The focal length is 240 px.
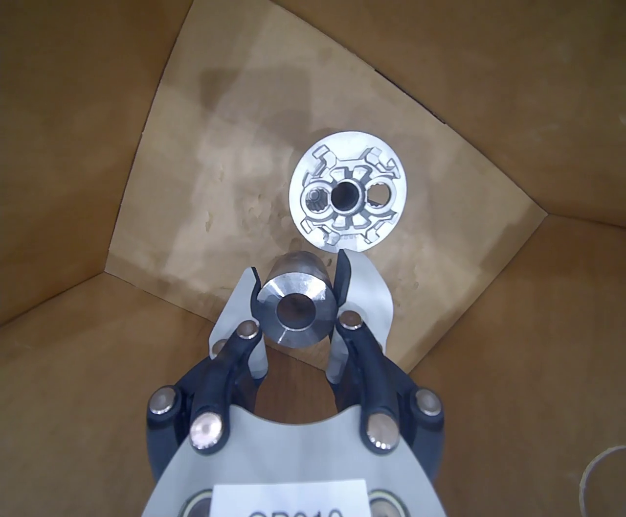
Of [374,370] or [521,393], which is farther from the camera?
[521,393]

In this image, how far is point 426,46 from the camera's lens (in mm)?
96

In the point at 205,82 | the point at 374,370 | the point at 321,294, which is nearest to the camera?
the point at 374,370

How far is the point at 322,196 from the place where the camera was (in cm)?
11.8

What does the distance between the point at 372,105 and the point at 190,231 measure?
152 millimetres

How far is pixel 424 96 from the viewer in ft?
0.434

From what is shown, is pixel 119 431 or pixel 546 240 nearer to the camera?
pixel 119 431

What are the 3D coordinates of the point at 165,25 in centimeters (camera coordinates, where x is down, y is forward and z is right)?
(-12.8, 11.5, -7.6)

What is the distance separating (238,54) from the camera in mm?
135

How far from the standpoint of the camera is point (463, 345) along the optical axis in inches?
7.68

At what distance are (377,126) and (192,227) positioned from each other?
14.6 cm

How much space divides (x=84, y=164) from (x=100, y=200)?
31mm

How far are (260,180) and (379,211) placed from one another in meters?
0.086

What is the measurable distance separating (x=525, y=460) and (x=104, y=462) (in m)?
0.226

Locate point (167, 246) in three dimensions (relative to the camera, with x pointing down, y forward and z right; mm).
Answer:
(-12, 177, -105)

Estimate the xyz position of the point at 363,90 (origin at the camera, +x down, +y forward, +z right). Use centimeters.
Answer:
(-10.7, 14.2, 3.5)

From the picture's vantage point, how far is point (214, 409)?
64 mm

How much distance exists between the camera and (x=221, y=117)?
14.7 cm

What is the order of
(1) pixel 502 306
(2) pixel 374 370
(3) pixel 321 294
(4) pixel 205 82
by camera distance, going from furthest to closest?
(1) pixel 502 306, (4) pixel 205 82, (3) pixel 321 294, (2) pixel 374 370

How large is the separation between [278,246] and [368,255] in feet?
0.227

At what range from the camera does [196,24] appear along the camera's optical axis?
128 millimetres

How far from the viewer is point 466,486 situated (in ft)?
0.506

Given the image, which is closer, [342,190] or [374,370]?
[374,370]
